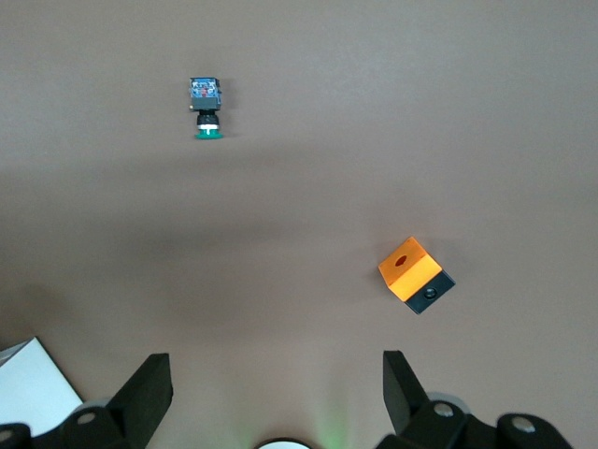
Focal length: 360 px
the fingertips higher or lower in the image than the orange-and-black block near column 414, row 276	lower
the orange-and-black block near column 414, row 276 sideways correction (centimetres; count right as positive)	+17
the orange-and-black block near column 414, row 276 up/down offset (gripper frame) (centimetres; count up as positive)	-5
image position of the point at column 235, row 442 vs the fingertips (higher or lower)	lower
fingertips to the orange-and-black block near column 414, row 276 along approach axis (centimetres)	33
